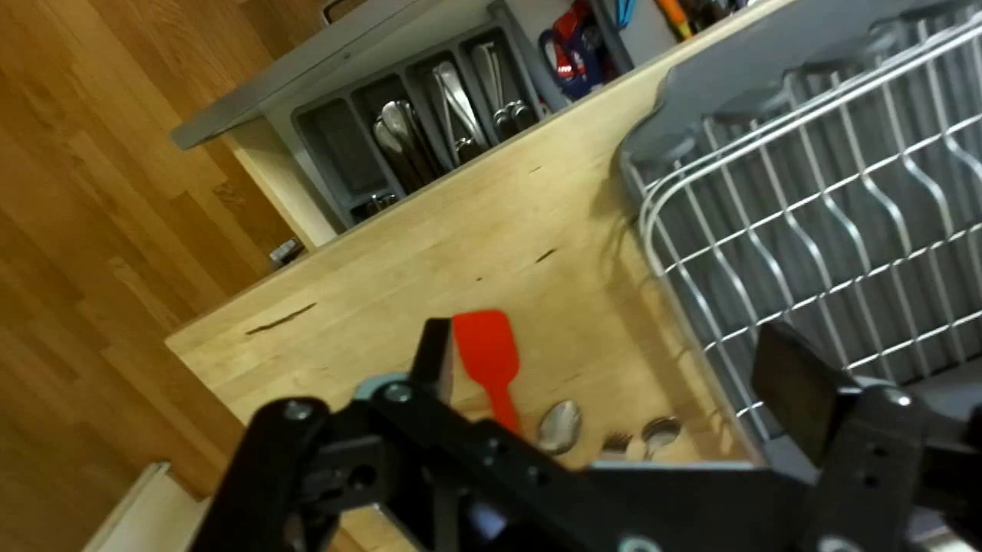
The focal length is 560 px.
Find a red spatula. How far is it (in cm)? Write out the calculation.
Position in the image: (482, 328)
Opposite edges: (471, 379), (518, 365)
Size in the image = √((518 − 471)² + (379 − 365)²) = 49 px
Real size ≈ 4.9 cm
Depth = focal length × real size / size in the image = 560 × 4.9 / 49 = 56.0 cm
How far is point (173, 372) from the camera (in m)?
1.718
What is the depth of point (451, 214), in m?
0.503
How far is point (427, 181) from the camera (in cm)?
64.9
